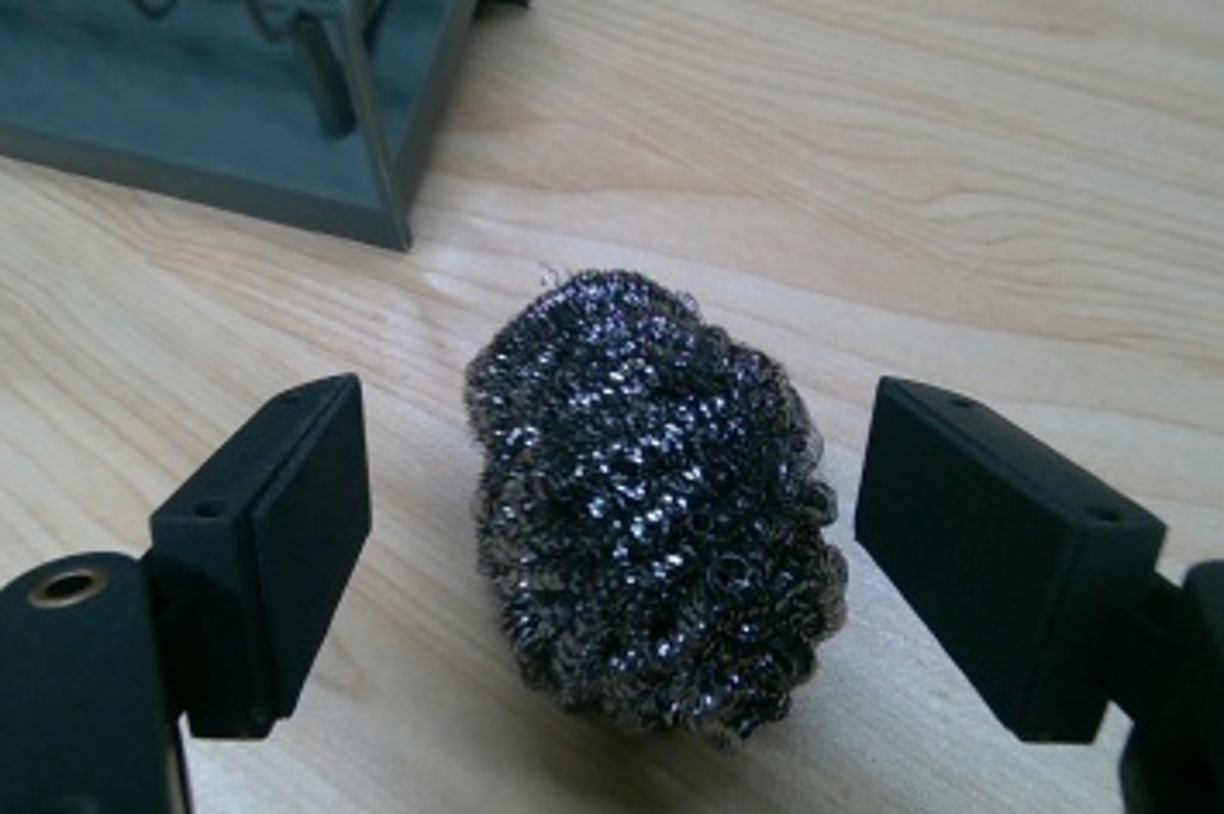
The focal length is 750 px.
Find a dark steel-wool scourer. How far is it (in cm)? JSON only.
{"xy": [656, 498], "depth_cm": 9.5}
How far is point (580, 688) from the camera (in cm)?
9.8
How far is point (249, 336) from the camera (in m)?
0.16
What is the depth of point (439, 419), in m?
0.15
